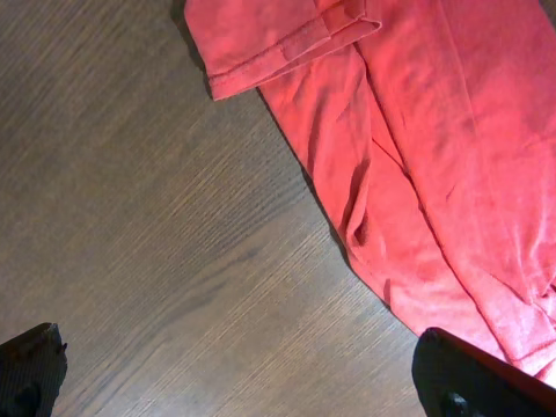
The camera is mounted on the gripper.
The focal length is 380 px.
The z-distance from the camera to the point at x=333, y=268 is 29.6 centimetres.
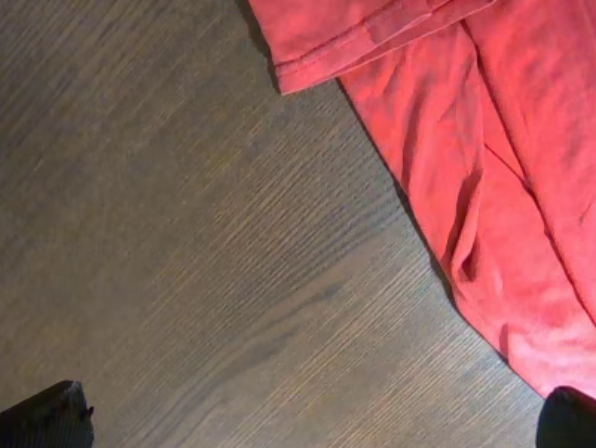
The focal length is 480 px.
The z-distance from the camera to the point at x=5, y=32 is 25.5 centimetres.
